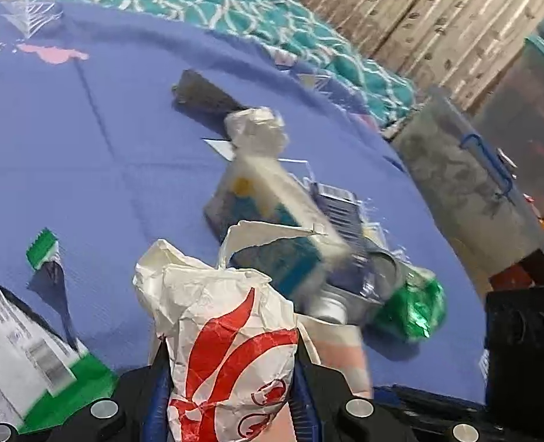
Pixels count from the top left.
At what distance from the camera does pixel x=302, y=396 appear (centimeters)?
Estimated at 8.6cm.
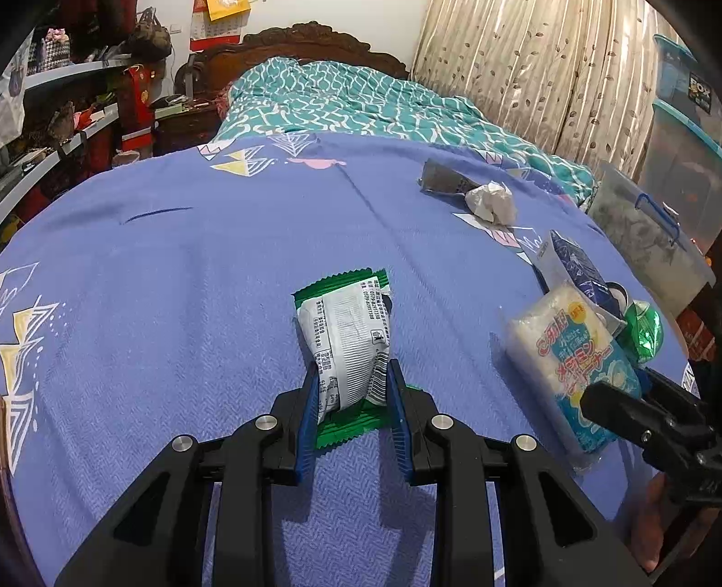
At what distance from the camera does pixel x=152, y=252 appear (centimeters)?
Estimated at 17.2cm.
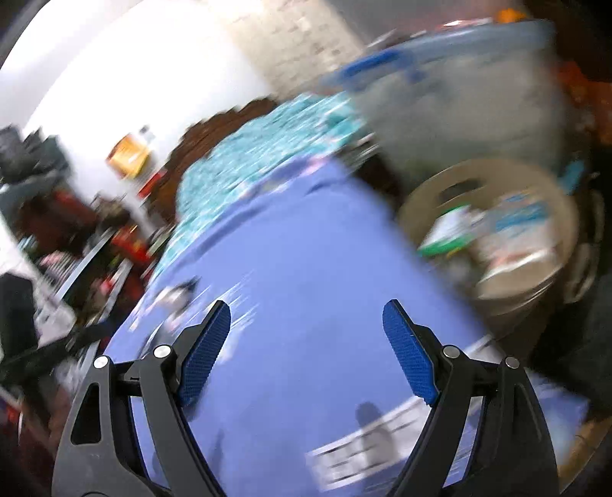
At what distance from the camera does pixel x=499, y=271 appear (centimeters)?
Estimated at 14.0cm.
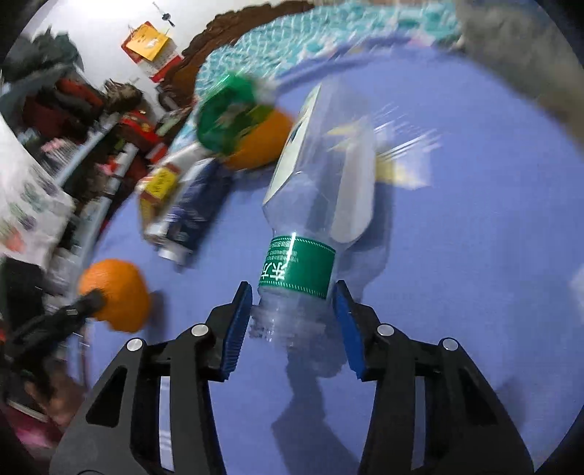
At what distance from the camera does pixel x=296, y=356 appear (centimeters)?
Estimated at 13.0cm.
